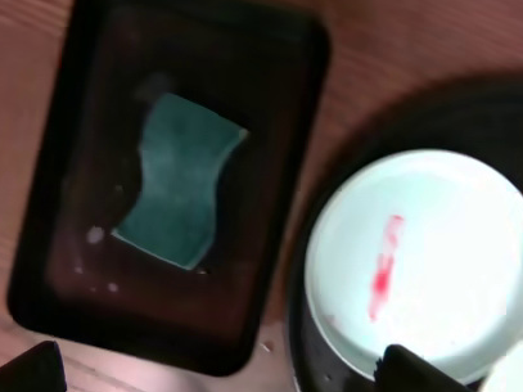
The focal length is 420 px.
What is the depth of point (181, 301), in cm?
34.1
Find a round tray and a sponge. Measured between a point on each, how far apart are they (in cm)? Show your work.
Round tray: at (323, 373), depth: about 34.0 cm
Sponge: at (180, 179), depth: about 30.9 cm
Offset in the image plane: about 19.2 cm
Depth offset = 34.0 - 30.9 = 3.1 cm
Straight-line distance = sqrt(offset in the image plane^2 + depth offset^2) = sqrt(19.2^2 + 3.1^2) = 19.4 cm
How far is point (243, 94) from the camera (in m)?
0.33
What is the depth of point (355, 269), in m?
0.33
